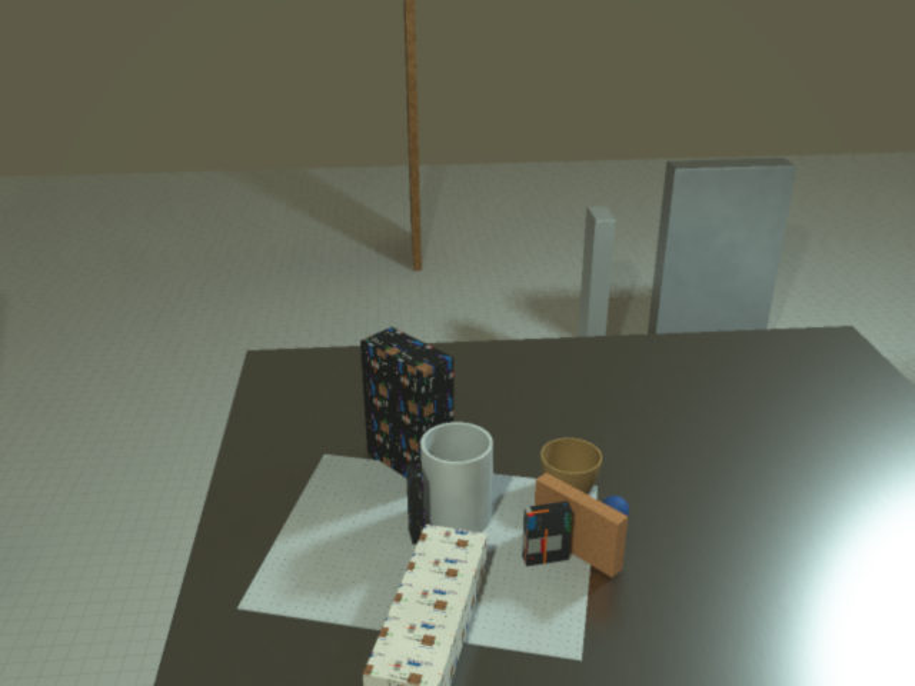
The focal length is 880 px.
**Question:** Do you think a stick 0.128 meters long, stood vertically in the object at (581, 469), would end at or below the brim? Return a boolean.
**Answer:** False

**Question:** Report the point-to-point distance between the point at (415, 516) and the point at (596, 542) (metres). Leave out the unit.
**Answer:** 0.238

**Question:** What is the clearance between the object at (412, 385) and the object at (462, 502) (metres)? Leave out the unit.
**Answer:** 0.027

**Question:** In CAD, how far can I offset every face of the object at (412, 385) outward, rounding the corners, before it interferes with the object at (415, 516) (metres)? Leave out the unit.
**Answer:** 0.084

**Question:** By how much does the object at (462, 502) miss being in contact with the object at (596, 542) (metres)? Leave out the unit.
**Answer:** 0.061

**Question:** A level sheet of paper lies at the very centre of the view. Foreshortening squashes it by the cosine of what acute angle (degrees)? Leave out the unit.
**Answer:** 62

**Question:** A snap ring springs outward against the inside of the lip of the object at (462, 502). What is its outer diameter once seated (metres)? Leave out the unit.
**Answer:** 0.087

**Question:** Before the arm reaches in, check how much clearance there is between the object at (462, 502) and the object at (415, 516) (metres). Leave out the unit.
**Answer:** 0.008

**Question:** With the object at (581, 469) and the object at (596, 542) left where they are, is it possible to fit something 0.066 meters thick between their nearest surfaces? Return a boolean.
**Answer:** False

